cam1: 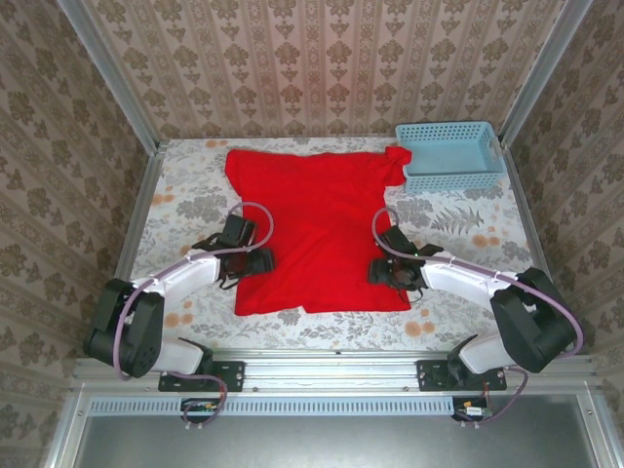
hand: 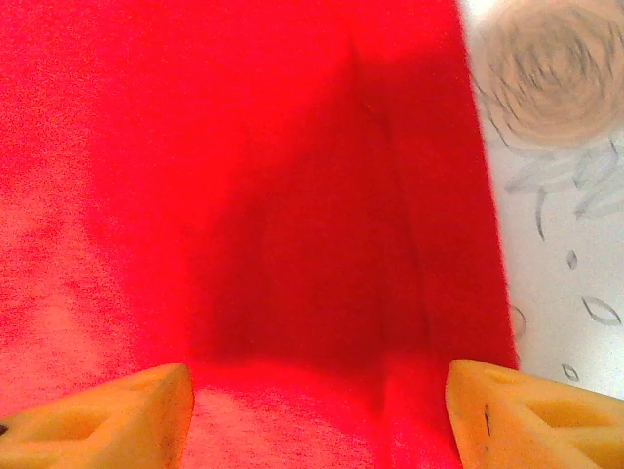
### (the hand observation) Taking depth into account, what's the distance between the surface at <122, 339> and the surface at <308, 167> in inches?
3

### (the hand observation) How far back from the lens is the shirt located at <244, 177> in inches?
4

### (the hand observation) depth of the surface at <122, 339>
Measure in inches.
4

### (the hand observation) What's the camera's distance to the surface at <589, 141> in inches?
4

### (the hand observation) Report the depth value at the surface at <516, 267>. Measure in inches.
4

